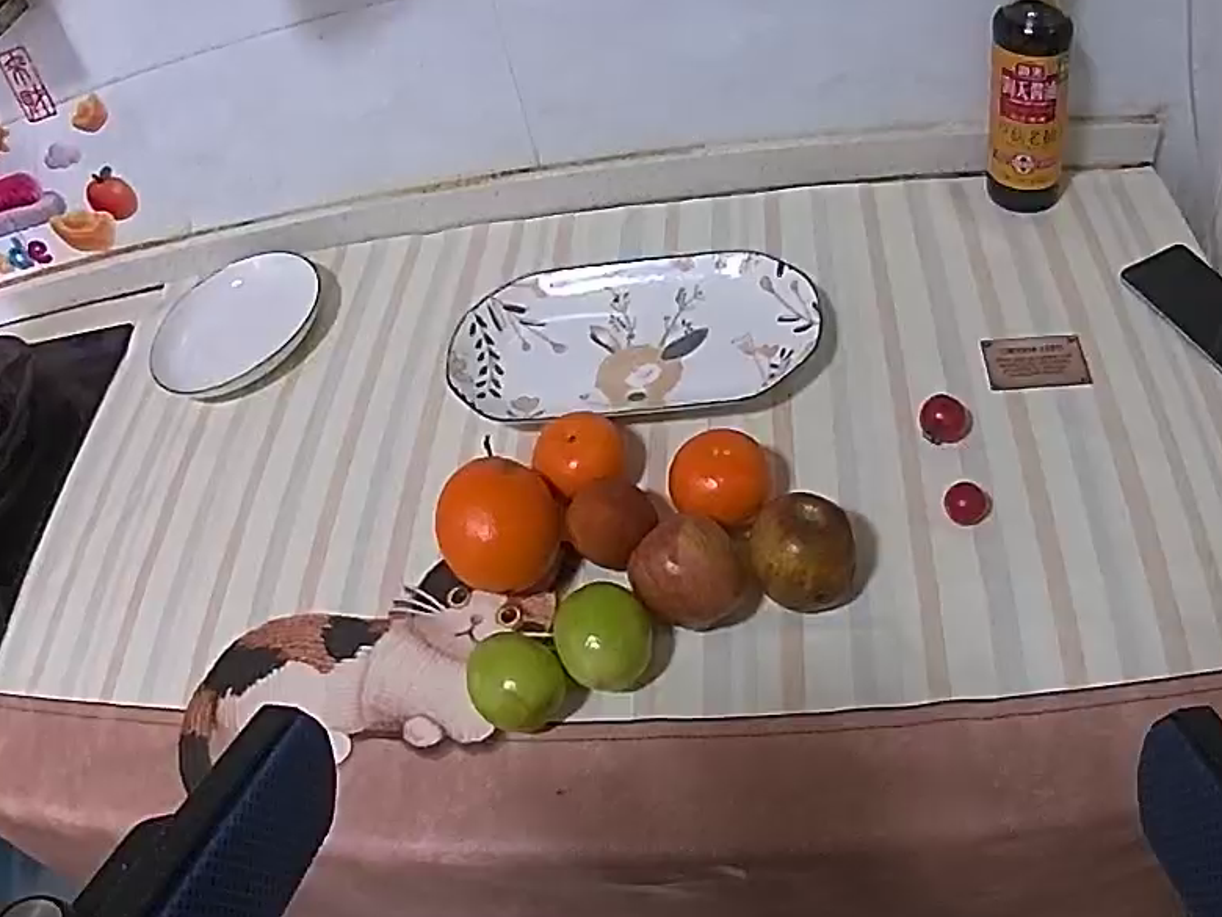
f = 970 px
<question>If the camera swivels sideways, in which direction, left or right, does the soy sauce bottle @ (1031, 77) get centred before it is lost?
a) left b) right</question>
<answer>b)</answer>
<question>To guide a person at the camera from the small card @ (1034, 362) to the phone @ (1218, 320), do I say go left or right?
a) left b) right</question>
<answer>b)</answer>
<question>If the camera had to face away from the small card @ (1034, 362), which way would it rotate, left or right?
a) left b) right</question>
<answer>a)</answer>
